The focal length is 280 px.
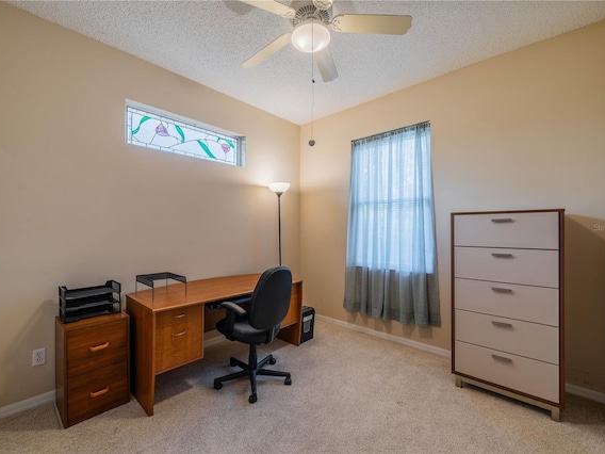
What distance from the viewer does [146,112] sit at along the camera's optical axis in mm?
2598

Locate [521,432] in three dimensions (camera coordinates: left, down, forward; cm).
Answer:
(-136, 127, 180)

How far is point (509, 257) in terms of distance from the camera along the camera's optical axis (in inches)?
82.4

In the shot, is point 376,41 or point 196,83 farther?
point 196,83

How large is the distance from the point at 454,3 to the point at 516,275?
1.93 metres

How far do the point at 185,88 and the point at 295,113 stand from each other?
55.3 inches

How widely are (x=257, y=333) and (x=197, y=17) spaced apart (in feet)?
7.72

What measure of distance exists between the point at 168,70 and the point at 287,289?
236 cm

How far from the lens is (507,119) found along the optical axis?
2509 millimetres

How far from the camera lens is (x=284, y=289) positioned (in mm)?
2180

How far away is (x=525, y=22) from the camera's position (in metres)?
2.14

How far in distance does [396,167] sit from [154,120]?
2547 mm

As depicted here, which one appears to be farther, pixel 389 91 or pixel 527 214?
pixel 389 91

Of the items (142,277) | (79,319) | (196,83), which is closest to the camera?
(79,319)

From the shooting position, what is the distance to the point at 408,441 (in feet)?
5.56

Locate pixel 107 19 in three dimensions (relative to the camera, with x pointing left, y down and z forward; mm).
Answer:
(1441, -1524, 1992)

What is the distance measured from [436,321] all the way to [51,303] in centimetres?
332

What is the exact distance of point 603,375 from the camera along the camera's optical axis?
2112 millimetres

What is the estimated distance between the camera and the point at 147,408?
1873 millimetres

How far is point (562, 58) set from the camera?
2.27 metres

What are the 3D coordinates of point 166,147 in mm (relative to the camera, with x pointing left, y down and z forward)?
(1346, -784, 2701)

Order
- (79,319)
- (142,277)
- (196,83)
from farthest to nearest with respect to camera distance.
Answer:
1. (196,83)
2. (142,277)
3. (79,319)

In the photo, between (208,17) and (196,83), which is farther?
(196,83)
